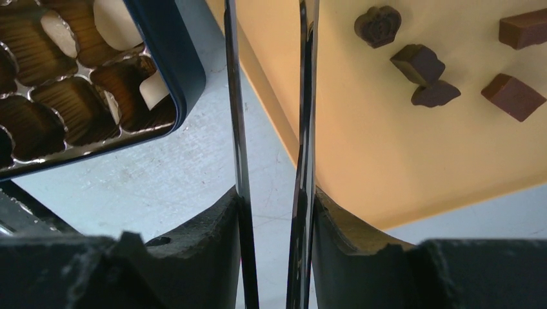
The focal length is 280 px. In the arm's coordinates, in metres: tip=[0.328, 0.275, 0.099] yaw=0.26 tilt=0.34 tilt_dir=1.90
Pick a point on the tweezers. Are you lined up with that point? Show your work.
Tweezers: at (246, 217)
Spot straight below the gripper: (278, 126)
Offset right in the image: about -0.013 m
Offset up in the image: about 0.003 m
Image right, in the arm's axes = (cos(yaw), sin(yaw)) = (cos(0.26), sin(0.26)) = (0.966, 0.257)
Image up, in the arm's axes = (-sin(yaw), cos(yaw)) = (-0.257, 0.966)
Move = offset right * image right + offset up * image up = -0.013 * (0.966, 0.257) + 0.003 * (-0.257, 0.966) = (-0.013, 0.000) m
New position = tip + move = (0.328, 0.275) + (-0.013, 0.000) = (0.315, 0.275) m
Length of the move = sqrt((-0.013)^2 + 0.000^2) = 0.013 m
Lined up (within 0.02 m)? 0.013 < 0.02, so yes
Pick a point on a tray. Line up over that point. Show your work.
Tray: at (415, 161)
Spot straight below the gripper: (278, 126)
Offset right in the image: about 0.120 m
Offset up in the image: about -0.041 m
Image right, in the arm's axes = (cos(yaw), sin(yaw)) = (cos(0.26), sin(0.26)) = (0.966, 0.257)
Image up, in the arm's axes = (-sin(yaw), cos(yaw)) = (-0.257, 0.966)
Move = offset right * image right + offset up * image up = 0.120 * (0.966, 0.257) + (-0.041) * (-0.257, 0.966) = (0.126, -0.009) m
New position = tip + move = (0.328, 0.275) + (0.126, -0.009) = (0.454, 0.266) m
Length of the move = sqrt(0.126^2 + (-0.009)^2) = 0.126 m
Lined up before moving (within 0.02 m)? 0.126 >= 0.02, so no
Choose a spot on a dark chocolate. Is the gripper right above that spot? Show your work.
Dark chocolate: at (507, 93)
Spot straight below the gripper: (278, 126)
Offset right in the image: about 0.164 m
Offset up in the image: about 0.026 m
Image right, in the arm's axes = (cos(yaw), sin(yaw)) = (cos(0.26), sin(0.26)) = (0.966, 0.257)
Image up, in the arm's axes = (-sin(yaw), cos(yaw)) = (-0.257, 0.966)
Move = offset right * image right + offset up * image up = 0.164 * (0.966, 0.257) + 0.026 * (-0.257, 0.966) = (0.152, 0.067) m
New position = tip + move = (0.328, 0.275) + (0.152, 0.067) = (0.480, 0.342) m
Length of the move = sqrt(0.152^2 + 0.067^2) = 0.166 m
Lined up (within 0.02 m)? 0.166 >= 0.02, so no
